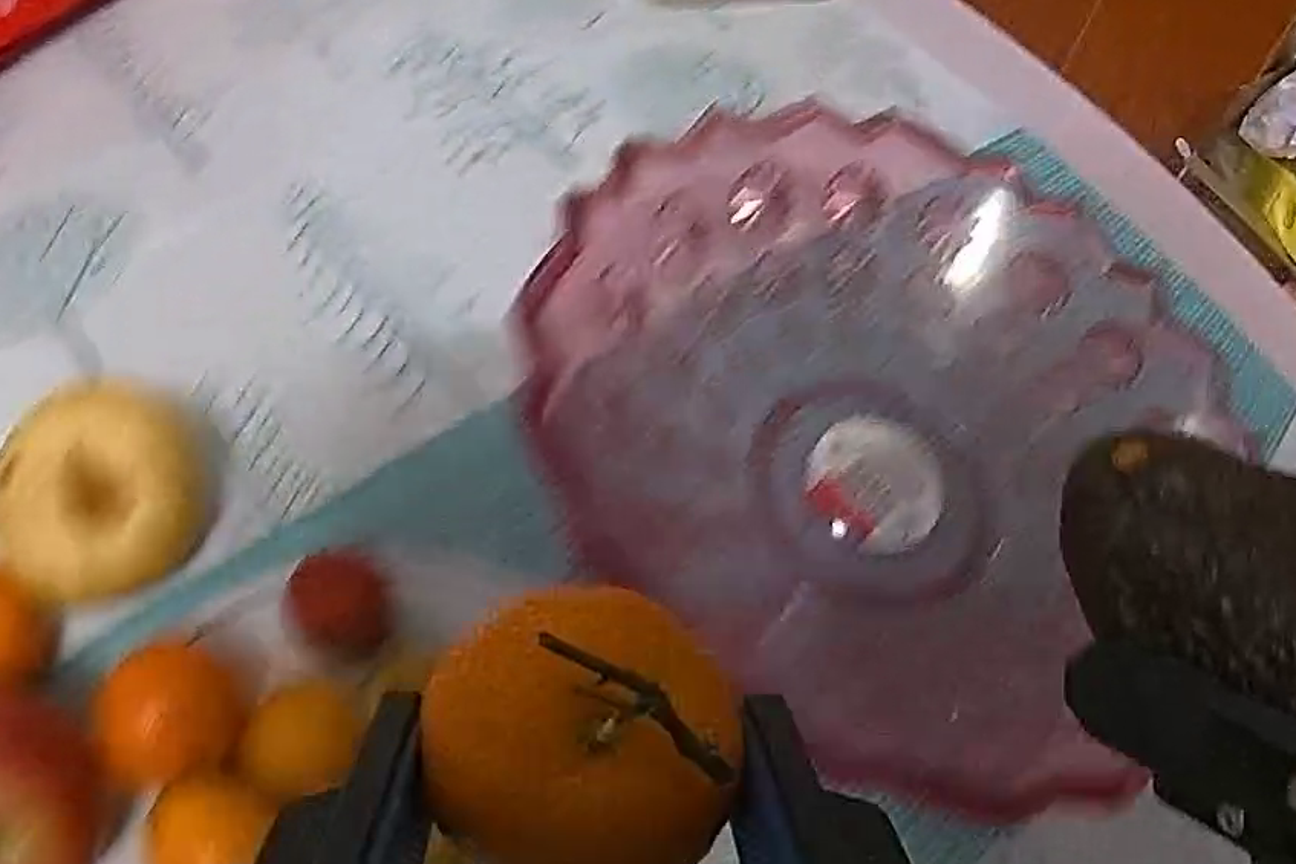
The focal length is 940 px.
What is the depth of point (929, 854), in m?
0.272
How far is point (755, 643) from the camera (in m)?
0.269
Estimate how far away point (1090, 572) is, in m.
0.132
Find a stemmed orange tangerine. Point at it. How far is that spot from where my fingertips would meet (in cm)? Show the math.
Where the fingertips would meet: pixel (564, 729), depth ≈ 13.1 cm
Stemmed orange tangerine: pixel (580, 745), depth ≈ 9.6 cm
Forward = object depth − fingertip depth = 9.6 − 13.1 = -3.5 cm
Right of the fingertips ≈ 0.2 cm
Down from the fingertips ≈ -0.8 cm
Total distance = √(forward² + right² + down²) = √((-3.5)² + 0.2² + (-0.8)²) = 3.6 cm
